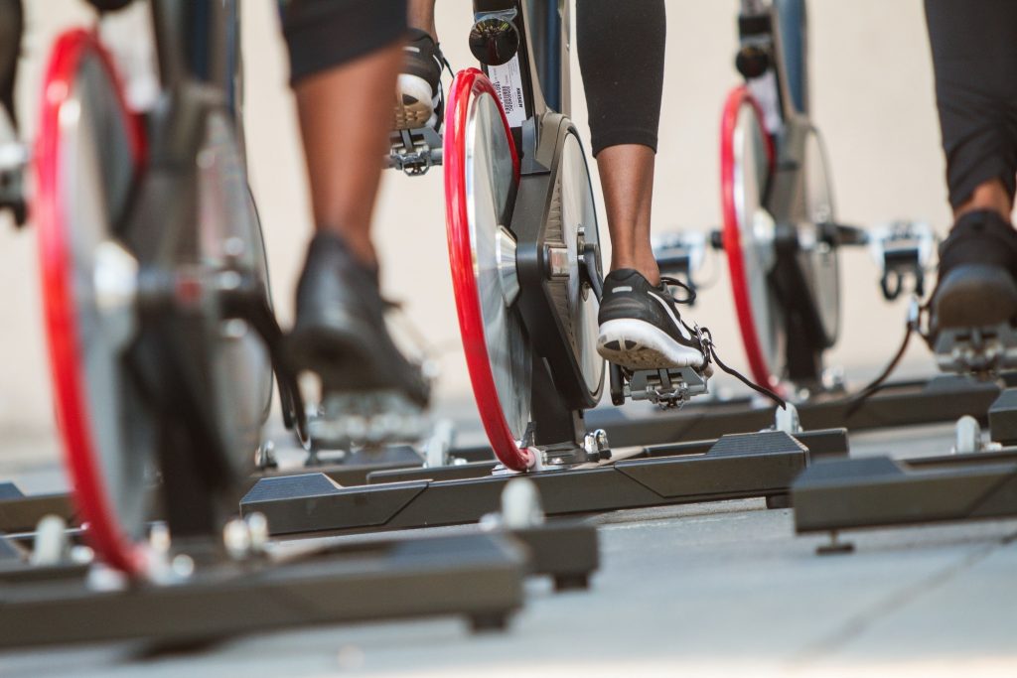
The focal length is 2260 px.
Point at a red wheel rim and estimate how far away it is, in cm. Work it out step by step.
Position in the image: (66, 302)
Endpoints: (57, 42), (106, 562)
Apparent span = sqrt((106 - 57)^2 + (562 - 42)^2) = 522 px
Real span ≈ 45.2 cm
Depth = focal length * real span / apparent span = 2260 * 45.2 / 522 = 195.7 cm
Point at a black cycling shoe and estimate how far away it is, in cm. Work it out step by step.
Position in the image: (348, 329)
Endpoints: (307, 251), (421, 406)
Apparent span = sqrt((421 - 307)^2 + (406 - 251)^2) = 192 px
Real span ≈ 17.6 cm
Depth = focal length * real span / apparent span = 2260 * 17.6 / 192 = 207.2 cm
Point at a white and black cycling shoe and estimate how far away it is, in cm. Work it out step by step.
Position in the image: (645, 326)
Endpoints: (604, 285), (702, 367)
Apparent span = sqrt((702 - 604)^2 + (367 - 285)^2) = 128 px
Real span ≈ 16.7 cm
Depth = focal length * real span / apparent span = 2260 * 16.7 / 128 = 294.9 cm
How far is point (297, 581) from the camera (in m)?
1.997
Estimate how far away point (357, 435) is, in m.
2.104
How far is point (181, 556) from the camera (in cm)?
210.4
